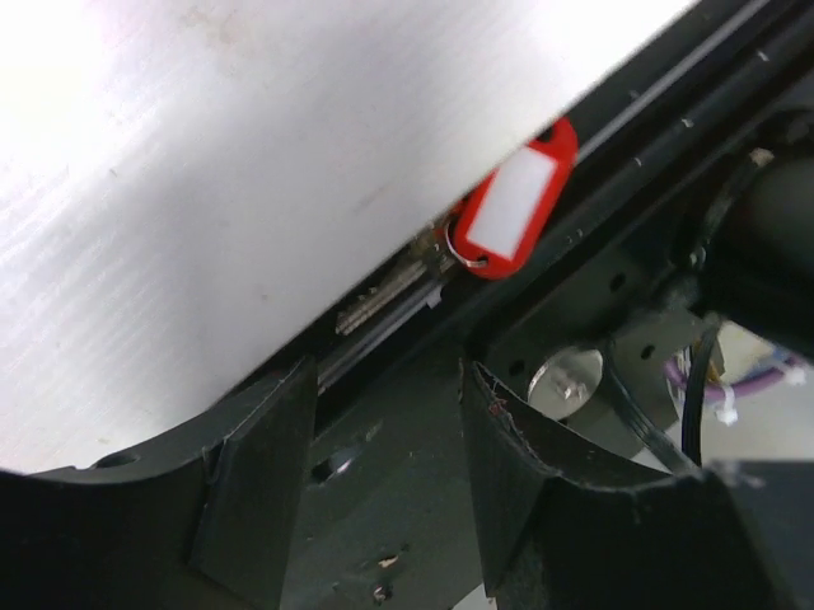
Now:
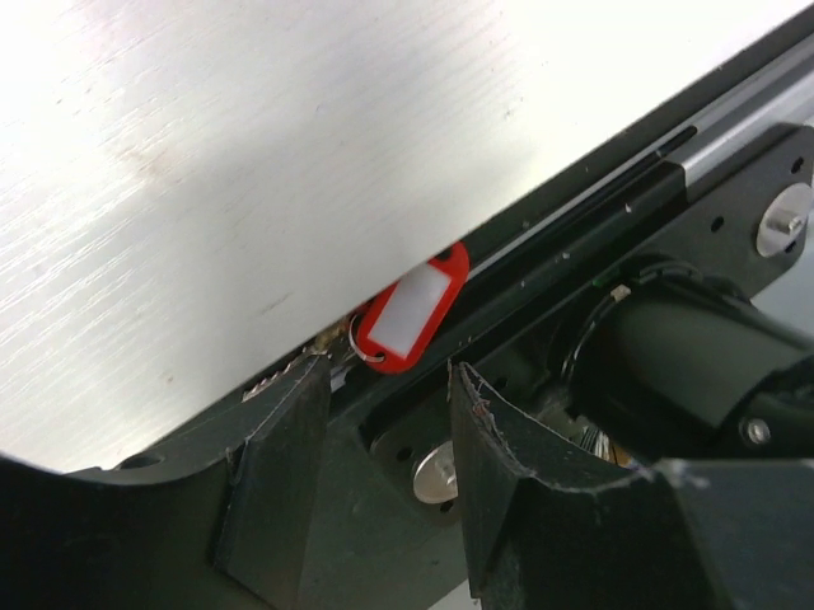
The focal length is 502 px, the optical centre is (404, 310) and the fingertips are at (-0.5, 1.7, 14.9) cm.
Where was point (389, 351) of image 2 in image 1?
[492, 253]
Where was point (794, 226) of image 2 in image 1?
out of view
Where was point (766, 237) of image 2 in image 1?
out of view
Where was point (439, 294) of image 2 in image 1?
[545, 182]
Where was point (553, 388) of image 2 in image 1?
[679, 281]
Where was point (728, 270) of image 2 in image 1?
out of view
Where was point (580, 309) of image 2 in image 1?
[710, 184]
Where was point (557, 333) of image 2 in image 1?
[683, 216]
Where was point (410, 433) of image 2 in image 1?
[520, 346]
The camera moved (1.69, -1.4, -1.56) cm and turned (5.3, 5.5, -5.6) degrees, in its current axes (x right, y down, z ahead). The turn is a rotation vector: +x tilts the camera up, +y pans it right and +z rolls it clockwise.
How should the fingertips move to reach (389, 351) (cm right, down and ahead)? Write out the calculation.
In image 1: (492, 253)
Lens distortion: small
Without the rotation = (492, 253) rotated by (-5.3, -5.5, 5.6) degrees = (445, 306)
Disparity in x = 445 − 389 = 56 px
Pixels from centre = 445 − 404 = 41 px
Depth = (focal length × move right − pixels from centre × move ahead) / disparity = (502 × 1.69 − 41 × (-1.56)) / 56 = (848.38 − (-63.96)) / 56 = 912.34 / 56 = 16.3 cm
Right of the camera = (x − centre x) × depth / focal length = (389 − 404) × 16.3 / 502 = -0.5 cm
Down from the camera = (y − centre y) × depth / focal length = (351 − 310) × 16.3 / 502 = 1.3 cm
From the fingertips = (right, down, depth) − fingertips = (-0.5, 1.3, 16.3) − (-0.5, 1.7, 14.9) = (0.0, -0.4, 1.4) cm
Between the fingers? maybe
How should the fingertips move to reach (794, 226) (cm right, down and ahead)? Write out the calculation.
In image 1: out of view, so can't triangulate
Estimated depth ≈ 19.3 cm
Right of the camera ≈ 15.2 cm
Down from the camera ≈ -3.3 cm
From the fingertips = (right, down, depth) − fingertips = (15.2, -3.3, 19.3) − (-0.5, 1.7, 14.9) = (15.7, -5.0, 4.4) cm
Between the fingers? no
